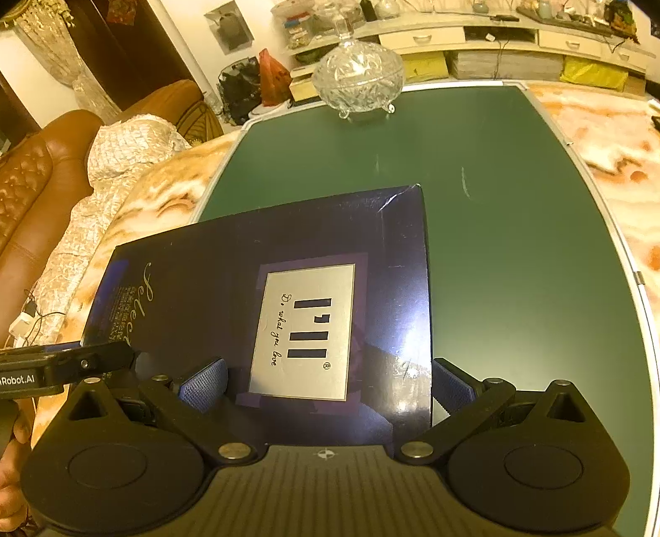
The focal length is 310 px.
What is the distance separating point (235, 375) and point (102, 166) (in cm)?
147.0

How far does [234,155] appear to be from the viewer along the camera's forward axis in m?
0.53

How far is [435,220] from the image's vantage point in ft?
1.01

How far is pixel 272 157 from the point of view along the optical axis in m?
0.48

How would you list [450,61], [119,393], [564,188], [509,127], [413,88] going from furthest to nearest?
[450,61], [413,88], [509,127], [564,188], [119,393]

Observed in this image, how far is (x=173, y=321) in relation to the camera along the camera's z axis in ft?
0.51

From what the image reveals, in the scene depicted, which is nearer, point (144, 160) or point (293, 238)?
point (293, 238)

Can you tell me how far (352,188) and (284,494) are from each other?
360 mm

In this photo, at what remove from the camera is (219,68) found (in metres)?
1.70

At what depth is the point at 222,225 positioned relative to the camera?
0.580ft

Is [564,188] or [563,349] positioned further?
[564,188]

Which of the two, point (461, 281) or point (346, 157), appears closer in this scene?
point (461, 281)

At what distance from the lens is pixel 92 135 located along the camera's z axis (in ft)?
3.91

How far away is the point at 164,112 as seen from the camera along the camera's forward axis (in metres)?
1.08

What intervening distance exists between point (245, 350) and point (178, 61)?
242.7 centimetres

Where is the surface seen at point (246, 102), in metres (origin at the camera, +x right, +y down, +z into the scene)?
(-0.512, -1.042, 1.709)

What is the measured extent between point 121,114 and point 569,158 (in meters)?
1.76

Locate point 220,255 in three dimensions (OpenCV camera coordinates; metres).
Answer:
(-0.060, -0.007, 0.165)

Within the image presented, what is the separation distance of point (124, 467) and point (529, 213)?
35.5 centimetres

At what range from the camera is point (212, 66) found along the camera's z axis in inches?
66.76

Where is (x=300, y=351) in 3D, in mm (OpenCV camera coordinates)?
(-12, 34, 126)

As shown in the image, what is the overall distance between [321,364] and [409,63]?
178.6 centimetres

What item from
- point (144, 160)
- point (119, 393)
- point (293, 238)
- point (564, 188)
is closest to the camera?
point (119, 393)
